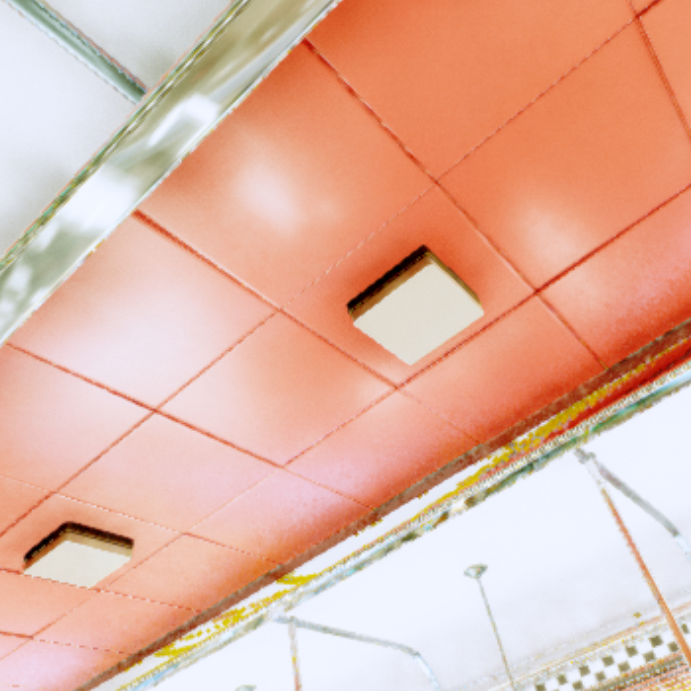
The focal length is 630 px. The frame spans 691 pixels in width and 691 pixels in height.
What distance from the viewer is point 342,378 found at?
2.46 m

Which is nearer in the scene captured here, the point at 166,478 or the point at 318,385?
the point at 318,385

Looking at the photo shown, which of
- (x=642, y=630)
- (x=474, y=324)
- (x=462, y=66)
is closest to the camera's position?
(x=462, y=66)

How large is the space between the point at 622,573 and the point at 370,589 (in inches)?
64.1

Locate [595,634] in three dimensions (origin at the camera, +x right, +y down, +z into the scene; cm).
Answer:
(159, 183, 393)

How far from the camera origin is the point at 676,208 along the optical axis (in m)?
2.13

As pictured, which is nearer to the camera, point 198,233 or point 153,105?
point 153,105

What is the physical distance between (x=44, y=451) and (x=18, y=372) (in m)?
0.44

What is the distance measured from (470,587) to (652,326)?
7.02 feet

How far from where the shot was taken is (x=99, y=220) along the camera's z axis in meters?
1.57

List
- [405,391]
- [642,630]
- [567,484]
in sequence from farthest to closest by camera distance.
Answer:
[642,630] → [567,484] → [405,391]

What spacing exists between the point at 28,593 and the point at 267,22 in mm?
3050

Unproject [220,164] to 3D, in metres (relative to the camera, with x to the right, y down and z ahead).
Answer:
(-0.34, -0.50, 1.75)

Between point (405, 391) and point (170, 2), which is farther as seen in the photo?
point (405, 391)

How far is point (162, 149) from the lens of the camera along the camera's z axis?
57.7 inches

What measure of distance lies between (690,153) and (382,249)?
3.37 feet

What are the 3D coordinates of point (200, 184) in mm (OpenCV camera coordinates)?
(-401, -449, 1780)

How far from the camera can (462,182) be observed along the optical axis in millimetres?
1922

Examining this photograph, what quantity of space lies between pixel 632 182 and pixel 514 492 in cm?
168

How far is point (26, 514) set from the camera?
2.75 meters

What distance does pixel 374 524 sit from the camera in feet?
10.3

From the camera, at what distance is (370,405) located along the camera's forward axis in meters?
2.62

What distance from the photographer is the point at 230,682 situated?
14.3ft
